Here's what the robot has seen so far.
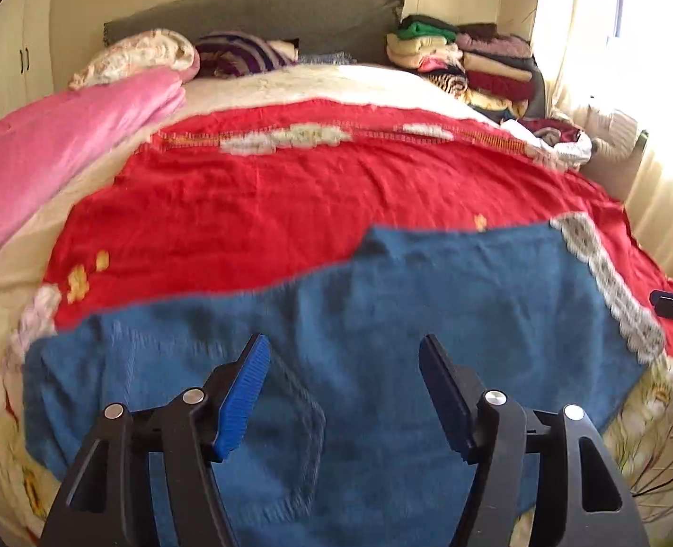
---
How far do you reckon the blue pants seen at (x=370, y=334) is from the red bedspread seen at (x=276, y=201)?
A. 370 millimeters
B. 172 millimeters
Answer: B
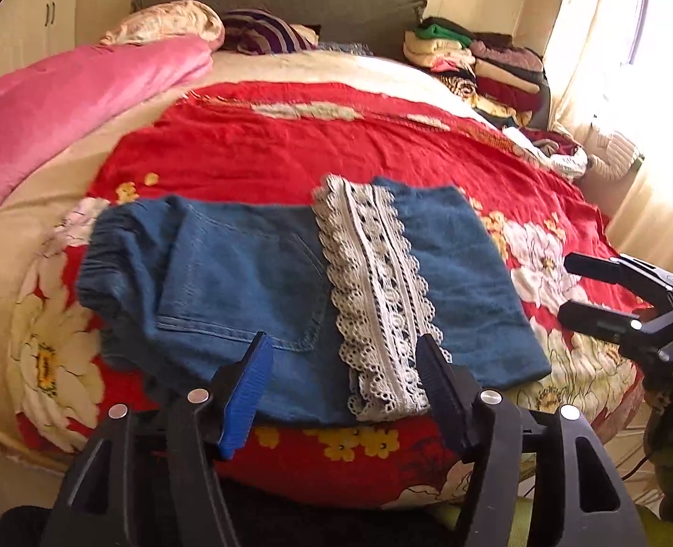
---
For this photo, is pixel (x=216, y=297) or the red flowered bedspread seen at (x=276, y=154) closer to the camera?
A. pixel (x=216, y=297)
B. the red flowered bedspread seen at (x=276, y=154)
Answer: A
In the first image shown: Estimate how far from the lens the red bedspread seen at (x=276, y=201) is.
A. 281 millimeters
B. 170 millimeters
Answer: A
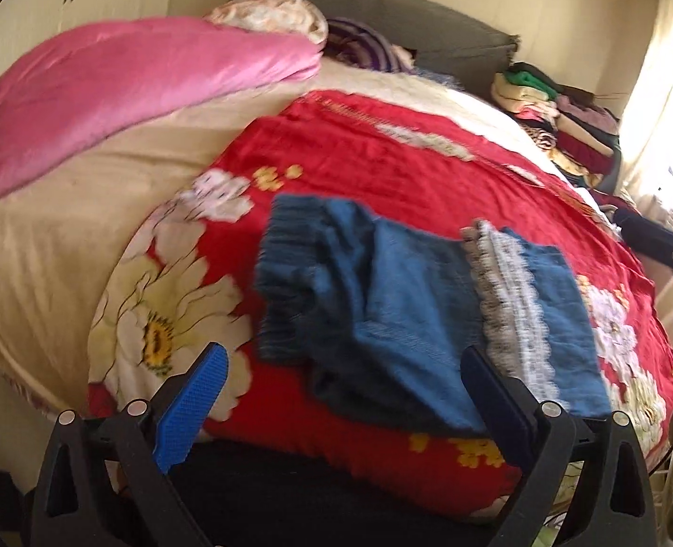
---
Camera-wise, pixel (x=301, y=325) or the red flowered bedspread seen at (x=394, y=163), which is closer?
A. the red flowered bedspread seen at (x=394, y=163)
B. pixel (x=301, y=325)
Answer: B
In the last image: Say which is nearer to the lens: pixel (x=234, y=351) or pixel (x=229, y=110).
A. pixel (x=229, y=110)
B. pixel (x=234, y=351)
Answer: B
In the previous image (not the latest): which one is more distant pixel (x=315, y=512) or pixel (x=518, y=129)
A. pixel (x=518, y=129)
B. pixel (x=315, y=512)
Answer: A
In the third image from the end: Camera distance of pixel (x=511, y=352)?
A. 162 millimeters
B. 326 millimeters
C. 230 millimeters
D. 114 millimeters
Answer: A
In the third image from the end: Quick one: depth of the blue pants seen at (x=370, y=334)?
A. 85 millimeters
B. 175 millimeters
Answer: B
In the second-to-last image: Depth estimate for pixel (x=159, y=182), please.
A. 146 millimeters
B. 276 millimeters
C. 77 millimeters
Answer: B
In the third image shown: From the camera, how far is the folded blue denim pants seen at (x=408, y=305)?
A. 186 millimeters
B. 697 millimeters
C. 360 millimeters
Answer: A
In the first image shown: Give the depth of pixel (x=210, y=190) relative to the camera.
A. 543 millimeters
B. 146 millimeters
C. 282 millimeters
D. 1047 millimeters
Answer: C
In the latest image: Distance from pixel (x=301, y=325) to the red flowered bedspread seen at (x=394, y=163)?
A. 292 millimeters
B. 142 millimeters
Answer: A
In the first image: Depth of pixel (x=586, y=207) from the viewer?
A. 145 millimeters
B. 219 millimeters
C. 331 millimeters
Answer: C
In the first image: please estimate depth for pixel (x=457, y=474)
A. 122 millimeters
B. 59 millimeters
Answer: A
